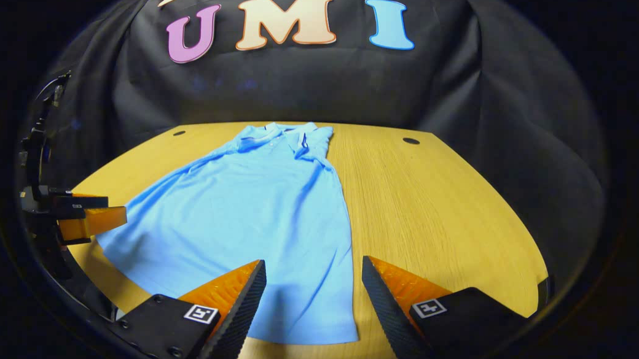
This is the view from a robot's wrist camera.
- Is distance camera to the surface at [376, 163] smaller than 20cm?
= No.
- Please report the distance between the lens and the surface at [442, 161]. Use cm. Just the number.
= 44.0
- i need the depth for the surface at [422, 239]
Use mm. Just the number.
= 224
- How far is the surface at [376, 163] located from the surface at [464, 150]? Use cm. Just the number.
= 64.7
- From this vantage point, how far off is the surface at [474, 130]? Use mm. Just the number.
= 663
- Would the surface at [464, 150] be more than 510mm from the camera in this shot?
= Yes.
